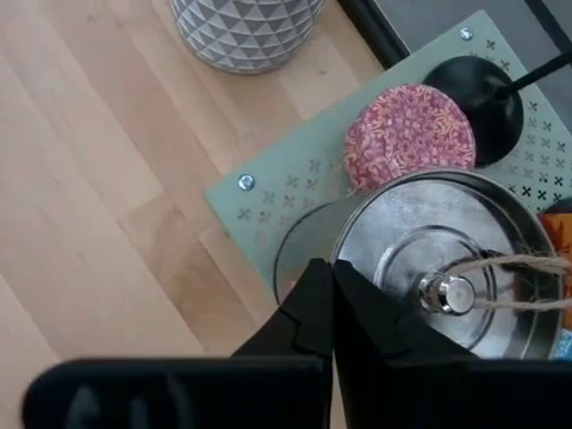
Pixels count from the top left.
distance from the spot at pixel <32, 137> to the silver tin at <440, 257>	337 mm
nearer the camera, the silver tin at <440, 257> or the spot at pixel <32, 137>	The silver tin at <440, 257>
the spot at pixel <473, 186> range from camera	130 mm
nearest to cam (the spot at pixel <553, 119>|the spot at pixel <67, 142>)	The spot at pixel <553, 119>
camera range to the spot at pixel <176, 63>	351 mm
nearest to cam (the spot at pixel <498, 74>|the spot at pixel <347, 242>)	The spot at pixel <347, 242>
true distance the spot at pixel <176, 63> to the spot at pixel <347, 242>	296 mm
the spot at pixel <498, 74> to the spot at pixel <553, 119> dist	55 mm
